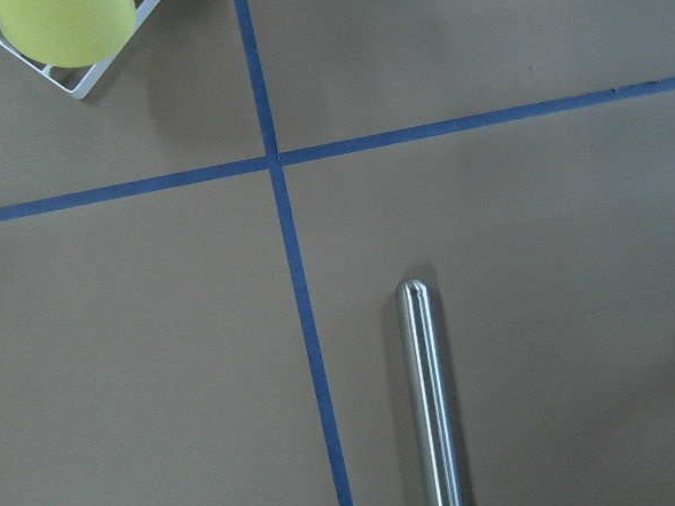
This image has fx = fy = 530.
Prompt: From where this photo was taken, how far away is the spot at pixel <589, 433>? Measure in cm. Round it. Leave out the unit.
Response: 39

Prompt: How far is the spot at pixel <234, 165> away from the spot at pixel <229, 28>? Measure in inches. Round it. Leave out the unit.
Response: 4

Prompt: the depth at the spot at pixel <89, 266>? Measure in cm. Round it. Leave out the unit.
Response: 38

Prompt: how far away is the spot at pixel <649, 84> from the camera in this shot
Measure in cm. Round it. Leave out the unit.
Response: 41

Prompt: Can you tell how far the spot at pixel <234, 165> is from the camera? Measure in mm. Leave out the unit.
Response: 389

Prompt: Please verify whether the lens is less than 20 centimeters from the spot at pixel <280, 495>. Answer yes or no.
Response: No

